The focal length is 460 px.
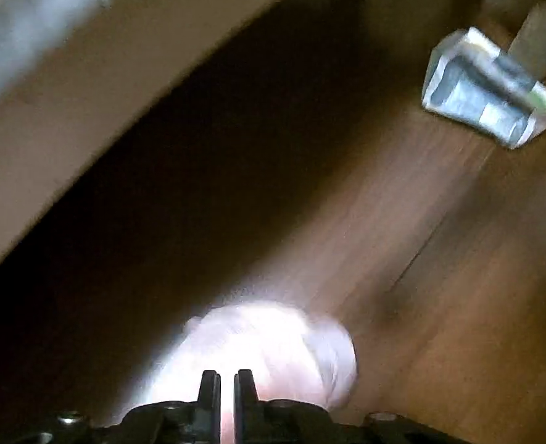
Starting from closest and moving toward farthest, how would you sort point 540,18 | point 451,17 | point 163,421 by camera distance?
point 163,421
point 540,18
point 451,17

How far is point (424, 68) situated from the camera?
1.391ft

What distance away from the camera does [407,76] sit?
420 millimetres

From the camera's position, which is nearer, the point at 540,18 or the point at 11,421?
the point at 11,421

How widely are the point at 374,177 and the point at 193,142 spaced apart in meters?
0.156

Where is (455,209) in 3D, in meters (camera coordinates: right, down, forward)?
(0.156, -0.014, 0.374)

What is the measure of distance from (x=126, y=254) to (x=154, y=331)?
0.217 ft

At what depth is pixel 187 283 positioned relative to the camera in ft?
1.139

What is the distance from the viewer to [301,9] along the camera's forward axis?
0.442 m

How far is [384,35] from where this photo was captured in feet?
1.432

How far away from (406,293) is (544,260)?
0.142 m

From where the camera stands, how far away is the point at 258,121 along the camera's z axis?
39.6 centimetres

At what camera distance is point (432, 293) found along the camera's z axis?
350 millimetres

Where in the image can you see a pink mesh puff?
[293,348]

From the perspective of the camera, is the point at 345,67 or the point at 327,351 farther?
the point at 345,67

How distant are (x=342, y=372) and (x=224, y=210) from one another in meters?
0.156

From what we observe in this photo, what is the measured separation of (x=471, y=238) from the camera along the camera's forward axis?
36.6 cm

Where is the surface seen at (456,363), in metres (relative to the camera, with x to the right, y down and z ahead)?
(0.146, 0.107, 0.331)

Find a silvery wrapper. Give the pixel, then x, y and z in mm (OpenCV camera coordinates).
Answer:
(487, 90), at (190, -119, 365)
